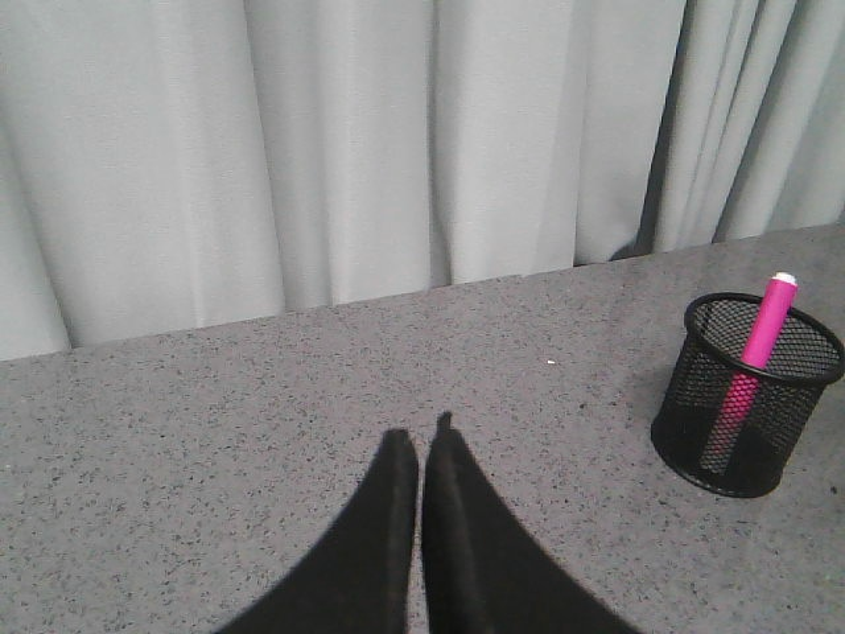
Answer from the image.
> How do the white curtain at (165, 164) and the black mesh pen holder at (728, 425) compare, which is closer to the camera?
the black mesh pen holder
